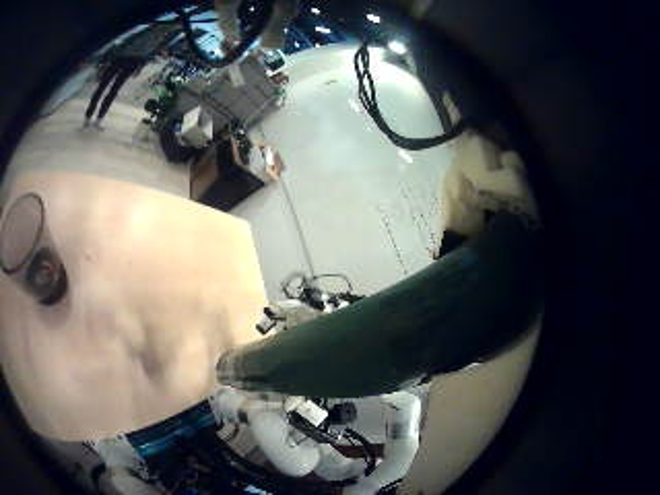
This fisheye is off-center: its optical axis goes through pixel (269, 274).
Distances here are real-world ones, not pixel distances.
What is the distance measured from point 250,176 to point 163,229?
1.128 m

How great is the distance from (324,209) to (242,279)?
848mm

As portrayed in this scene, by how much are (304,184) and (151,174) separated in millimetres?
1509

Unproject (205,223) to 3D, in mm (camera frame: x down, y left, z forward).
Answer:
(-224, 281, 632)

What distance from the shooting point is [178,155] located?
51.41 inches

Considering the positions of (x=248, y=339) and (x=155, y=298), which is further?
(x=248, y=339)

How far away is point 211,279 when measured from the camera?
0.581 metres

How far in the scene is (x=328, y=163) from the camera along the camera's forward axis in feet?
3.467

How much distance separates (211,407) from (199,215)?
0.768 m

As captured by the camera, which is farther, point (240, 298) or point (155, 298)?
point (240, 298)

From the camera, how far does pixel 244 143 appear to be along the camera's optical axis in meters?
1.274

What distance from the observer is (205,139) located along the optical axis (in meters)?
1.217

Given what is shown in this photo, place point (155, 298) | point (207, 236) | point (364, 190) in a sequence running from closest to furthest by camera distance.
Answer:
1. point (155, 298)
2. point (207, 236)
3. point (364, 190)

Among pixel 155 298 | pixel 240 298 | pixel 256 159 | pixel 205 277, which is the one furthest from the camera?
pixel 256 159

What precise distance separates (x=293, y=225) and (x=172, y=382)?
1273 millimetres

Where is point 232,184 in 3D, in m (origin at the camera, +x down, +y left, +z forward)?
(-0.859, 0.354, 1.322)

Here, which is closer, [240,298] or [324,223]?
[240,298]

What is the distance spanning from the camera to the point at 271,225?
4.569ft

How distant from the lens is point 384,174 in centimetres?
80.8

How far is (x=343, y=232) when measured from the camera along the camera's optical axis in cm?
101.6

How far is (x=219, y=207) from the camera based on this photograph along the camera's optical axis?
1613 mm

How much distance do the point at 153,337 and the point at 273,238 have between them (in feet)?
3.943

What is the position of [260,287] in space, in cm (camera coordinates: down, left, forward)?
(7.2, 4.5, 83.3)
